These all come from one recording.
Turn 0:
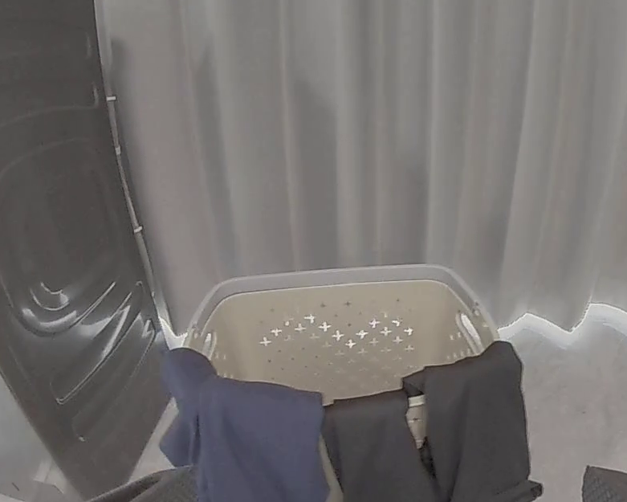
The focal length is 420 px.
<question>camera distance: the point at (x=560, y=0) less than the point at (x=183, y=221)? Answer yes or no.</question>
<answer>yes</answer>
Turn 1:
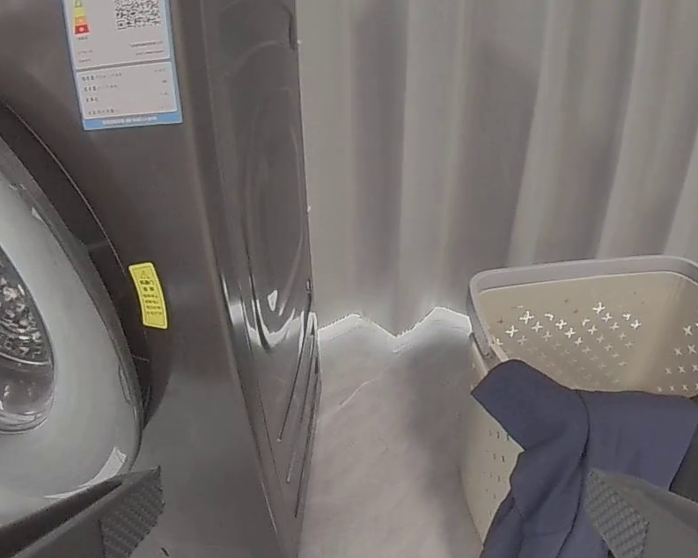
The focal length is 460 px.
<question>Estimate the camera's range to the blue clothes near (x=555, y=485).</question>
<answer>368 mm</answer>
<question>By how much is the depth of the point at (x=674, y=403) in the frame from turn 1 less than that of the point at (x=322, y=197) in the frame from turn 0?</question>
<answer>559 mm</answer>
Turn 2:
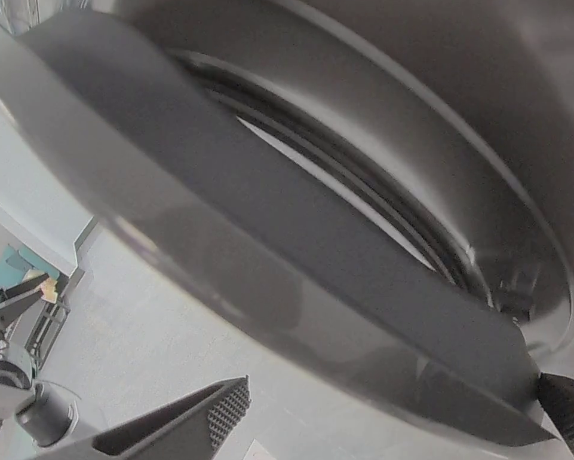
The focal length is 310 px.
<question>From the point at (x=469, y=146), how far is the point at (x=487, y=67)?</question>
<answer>23 mm</answer>
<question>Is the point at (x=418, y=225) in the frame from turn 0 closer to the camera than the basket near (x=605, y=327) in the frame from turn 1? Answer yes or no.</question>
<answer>no</answer>
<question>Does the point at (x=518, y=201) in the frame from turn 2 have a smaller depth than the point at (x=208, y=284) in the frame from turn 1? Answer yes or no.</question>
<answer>yes</answer>
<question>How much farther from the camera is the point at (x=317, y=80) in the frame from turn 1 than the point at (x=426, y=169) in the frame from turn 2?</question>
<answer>685 mm</answer>
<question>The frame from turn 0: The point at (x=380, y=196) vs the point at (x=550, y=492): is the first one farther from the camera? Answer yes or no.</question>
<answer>yes</answer>
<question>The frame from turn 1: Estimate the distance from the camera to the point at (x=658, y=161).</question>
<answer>837 mm</answer>
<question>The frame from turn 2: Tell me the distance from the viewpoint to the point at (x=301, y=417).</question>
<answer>668 mm</answer>
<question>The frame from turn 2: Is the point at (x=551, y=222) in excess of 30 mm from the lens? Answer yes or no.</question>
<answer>yes</answer>
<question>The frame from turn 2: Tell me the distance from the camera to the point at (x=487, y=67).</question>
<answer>42 mm</answer>
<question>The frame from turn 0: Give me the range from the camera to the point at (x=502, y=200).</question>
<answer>862 mm</answer>
